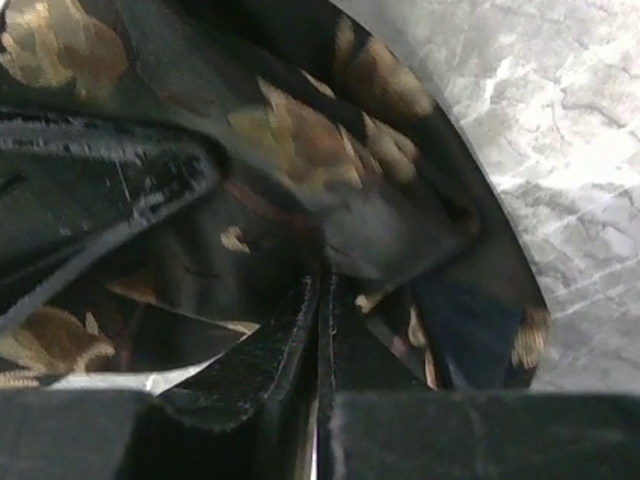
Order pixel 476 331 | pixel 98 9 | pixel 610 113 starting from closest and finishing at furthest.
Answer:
pixel 98 9
pixel 610 113
pixel 476 331

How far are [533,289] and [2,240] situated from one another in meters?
0.11

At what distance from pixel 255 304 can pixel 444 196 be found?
0.05 m

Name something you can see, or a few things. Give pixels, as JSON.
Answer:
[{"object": "tie", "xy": [302, 147]}]

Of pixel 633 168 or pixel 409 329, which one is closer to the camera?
pixel 633 168

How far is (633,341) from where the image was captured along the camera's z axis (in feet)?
0.43

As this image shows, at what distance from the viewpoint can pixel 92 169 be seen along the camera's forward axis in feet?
0.34

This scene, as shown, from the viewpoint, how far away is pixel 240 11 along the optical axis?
4.37 inches

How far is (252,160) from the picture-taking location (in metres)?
0.11

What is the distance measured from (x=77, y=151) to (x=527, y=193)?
0.09 m

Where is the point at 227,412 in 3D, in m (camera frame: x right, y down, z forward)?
(-0.011, 0.020, 0.070)

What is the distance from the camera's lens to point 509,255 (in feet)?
0.43

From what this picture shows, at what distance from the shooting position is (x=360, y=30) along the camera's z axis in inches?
4.78

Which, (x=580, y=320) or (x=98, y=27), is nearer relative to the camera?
(x=98, y=27)

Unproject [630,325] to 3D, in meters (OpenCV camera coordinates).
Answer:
(0.069, 0.019, 0.130)

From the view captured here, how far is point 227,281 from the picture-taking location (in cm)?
13.4

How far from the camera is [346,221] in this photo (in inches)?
4.77

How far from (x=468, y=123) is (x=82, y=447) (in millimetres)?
116
